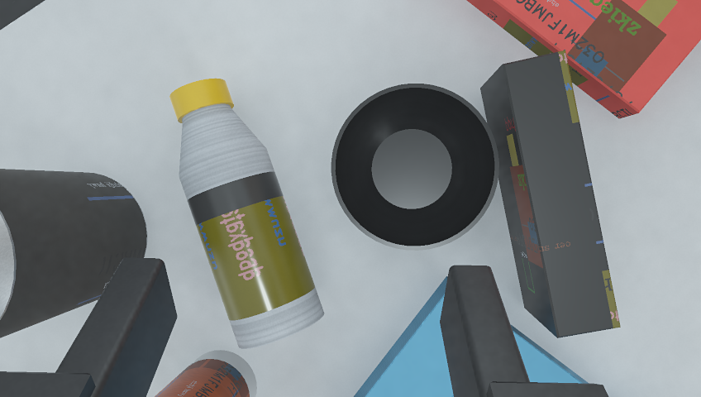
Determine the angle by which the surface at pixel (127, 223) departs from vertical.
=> 0°
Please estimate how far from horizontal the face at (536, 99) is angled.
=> 0°
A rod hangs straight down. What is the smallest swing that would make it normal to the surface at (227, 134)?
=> 42°
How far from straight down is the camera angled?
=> 5°
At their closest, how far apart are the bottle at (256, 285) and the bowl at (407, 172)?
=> 2.8 cm
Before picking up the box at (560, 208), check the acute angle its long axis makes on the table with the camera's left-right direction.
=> 78°
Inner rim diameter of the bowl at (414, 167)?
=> 7.8 cm
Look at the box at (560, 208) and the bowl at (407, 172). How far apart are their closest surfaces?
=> 0.4 cm
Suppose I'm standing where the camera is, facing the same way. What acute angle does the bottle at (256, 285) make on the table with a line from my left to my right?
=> 71°
